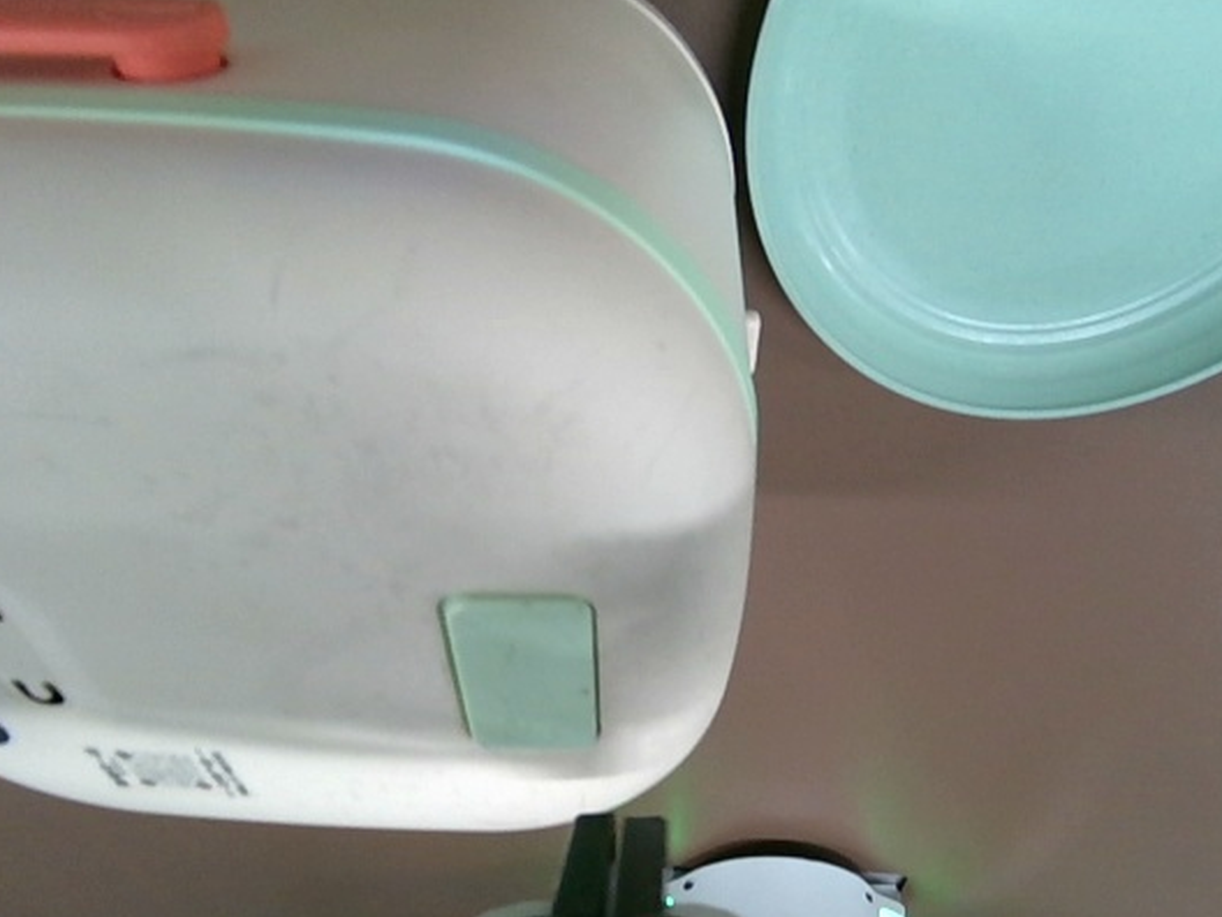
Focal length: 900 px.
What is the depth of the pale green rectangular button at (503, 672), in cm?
16.1
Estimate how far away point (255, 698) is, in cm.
16.5
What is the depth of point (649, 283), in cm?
12.9
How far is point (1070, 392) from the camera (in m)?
0.308
